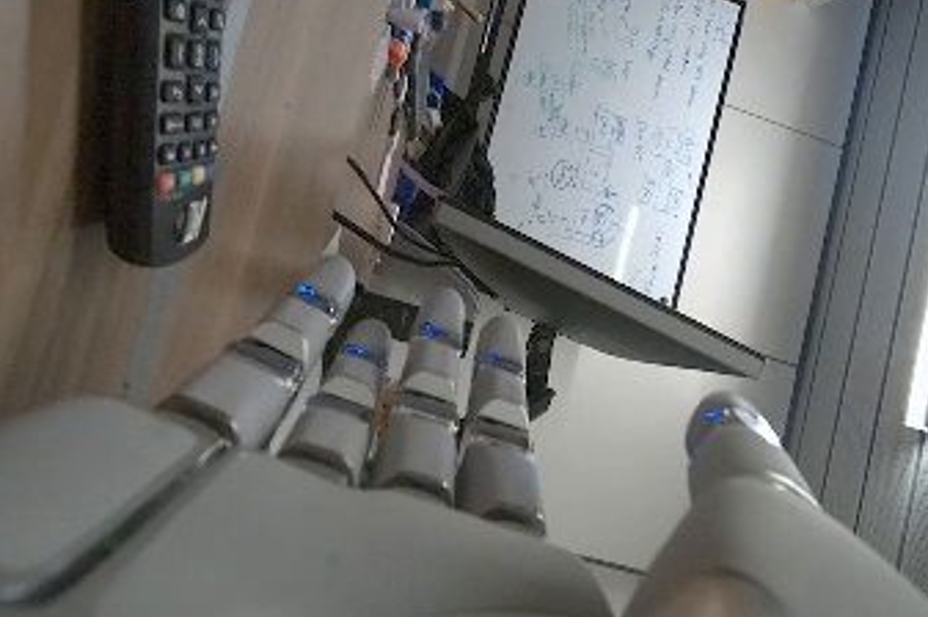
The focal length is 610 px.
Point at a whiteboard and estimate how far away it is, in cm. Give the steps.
Location: (620, 53)
Edge pixels: (504, 89), (713, 141)
Apparent span = sqrt((713 - 504)^2 + (141 - 89)^2) = 215 px
True span ≈ 75.4 cm
Depth = focal length * true span / apparent span = 610 * 75.4 / 215 = 213.9 cm
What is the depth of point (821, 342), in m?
2.32
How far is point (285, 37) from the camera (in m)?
0.32
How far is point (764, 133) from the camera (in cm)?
238.7
